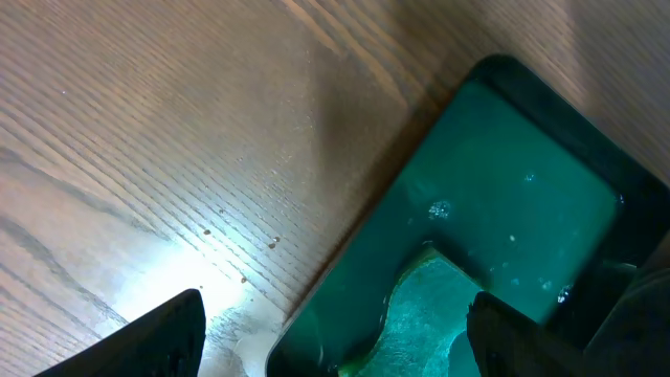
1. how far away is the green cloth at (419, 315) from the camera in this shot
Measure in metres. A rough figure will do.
0.24 m.
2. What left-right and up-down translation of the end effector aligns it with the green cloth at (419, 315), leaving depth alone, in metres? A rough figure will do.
Right by 0.06 m and down by 0.11 m.
